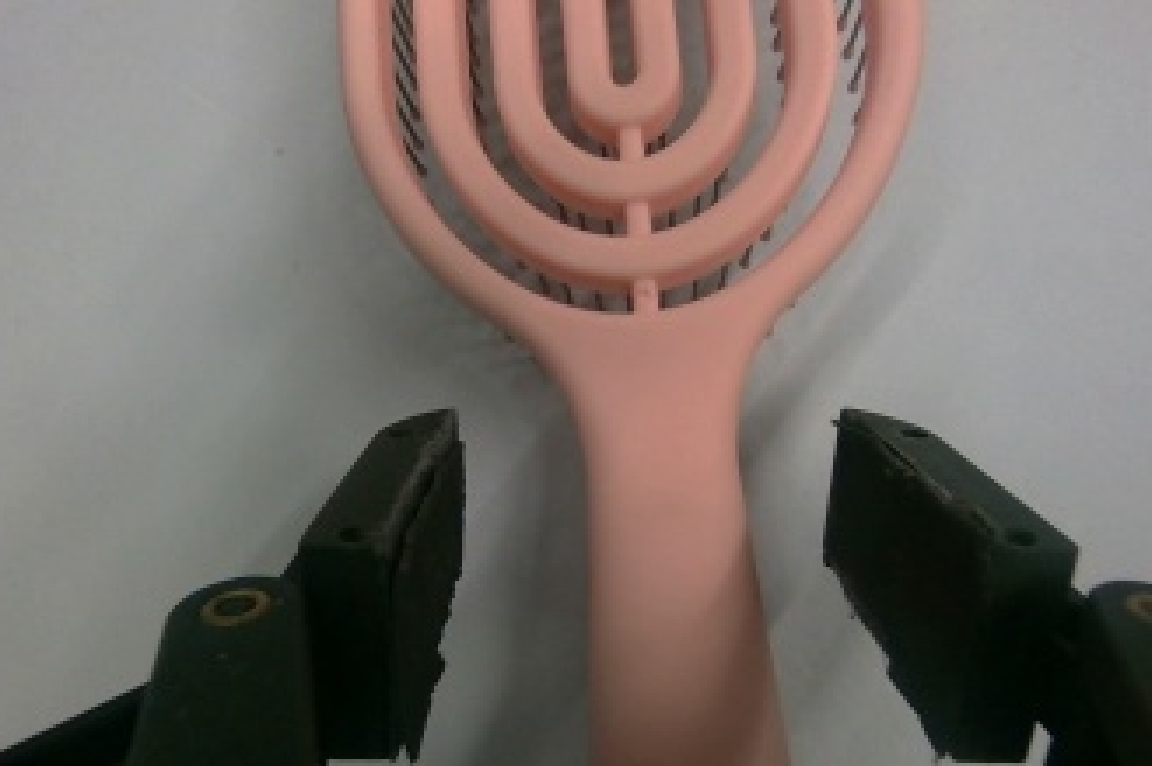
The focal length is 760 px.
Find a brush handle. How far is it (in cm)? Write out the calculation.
Pixel: (691, 764)
Edges: (589, 595), (753, 582)
Size in the image = √((753 − 589)² + (595 − 582)²) = 165 px
True size ≈ 2.0 cm
Depth = focal length × true size / size in the image = 760 × 2.0 / 165 = 9.2 cm
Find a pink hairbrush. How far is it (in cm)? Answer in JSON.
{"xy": [568, 201], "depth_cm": 9.0}
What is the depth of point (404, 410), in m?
0.128
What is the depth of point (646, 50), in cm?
8.6
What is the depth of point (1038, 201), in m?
0.131
